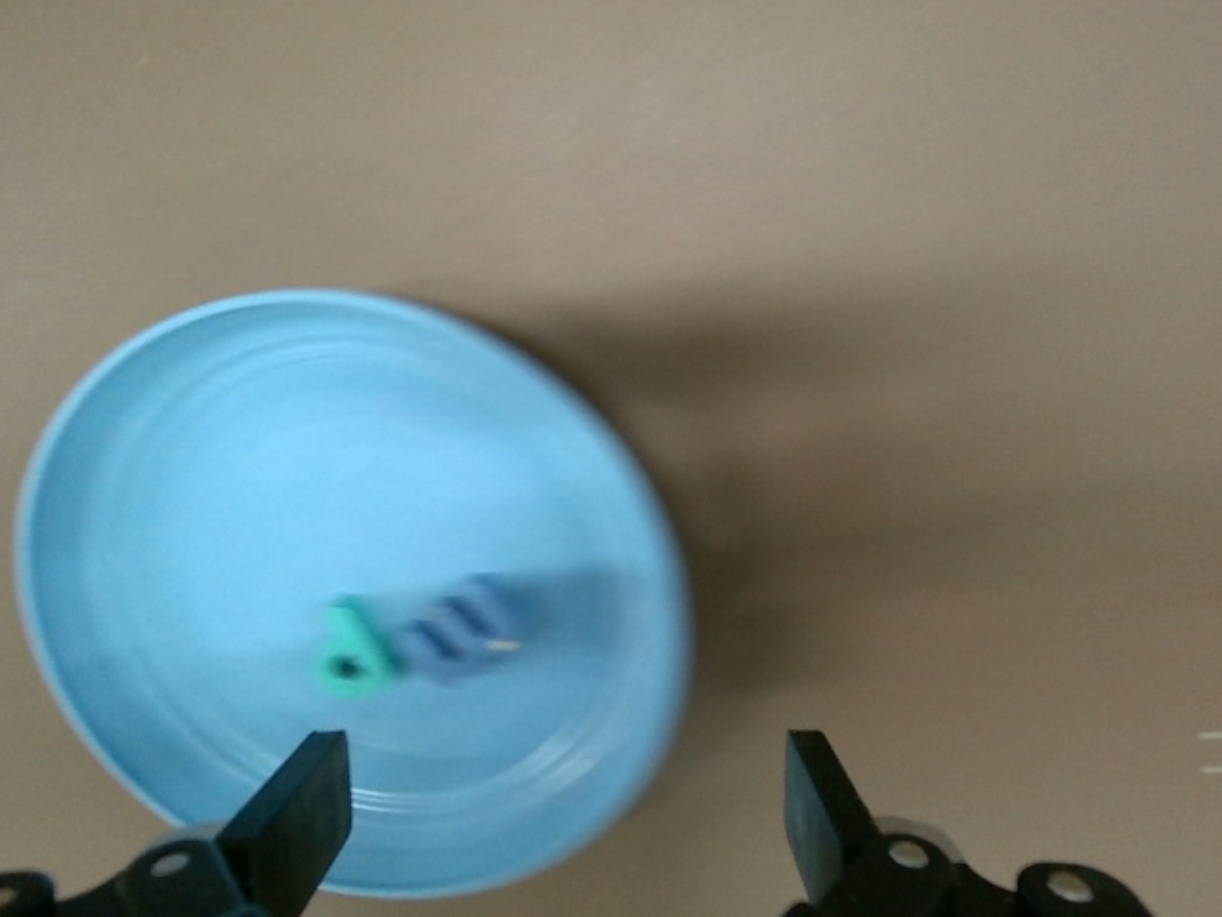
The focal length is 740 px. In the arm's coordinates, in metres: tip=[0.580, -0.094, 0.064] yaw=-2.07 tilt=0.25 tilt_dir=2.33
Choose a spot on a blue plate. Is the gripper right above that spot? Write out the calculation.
Blue plate: at (287, 449)
Going straight down, the gripper lands at: (598, 605)
Error right in the image: about -0.091 m
Error up in the image: about 0.048 m
Image right, in the arm's axes = (cos(yaw), sin(yaw)) = (cos(-2.07), sin(-2.07)) = (-0.479, -0.878)
Image up, in the arm's axes = (-sin(yaw), cos(yaw)) = (0.878, -0.479)
Move = error right * image right + error up * image up = -0.091 * (-0.479, -0.878) + 0.048 * (0.878, -0.479) = (0.086, 0.057) m
Target = tip + move = (0.580, -0.094) + (0.086, 0.057) = (0.666, -0.037) m
Distance to move = sqrt(0.086^2 + 0.057^2) = 0.103 m
Lined up (within 0.02 m)? 0.103 >= 0.02, so no
